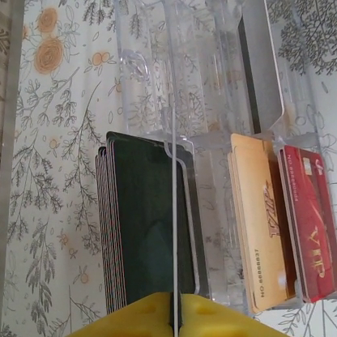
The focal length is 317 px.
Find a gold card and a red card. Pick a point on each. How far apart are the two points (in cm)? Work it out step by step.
Gold card: pixel (260, 230), depth: about 17.0 cm
Red card: pixel (310, 230), depth: about 17.8 cm
Gap in the image plane: about 3.1 cm
Depth gap = 17.8 - 17.0 = 0.8 cm
Straight-line distance = sqrt(gap in the image plane^2 + depth gap^2) = sqrt(3.1^2 + 0.8^2) = 3.2 cm
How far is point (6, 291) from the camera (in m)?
0.322
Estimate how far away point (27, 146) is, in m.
0.331
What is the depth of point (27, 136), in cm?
33.2
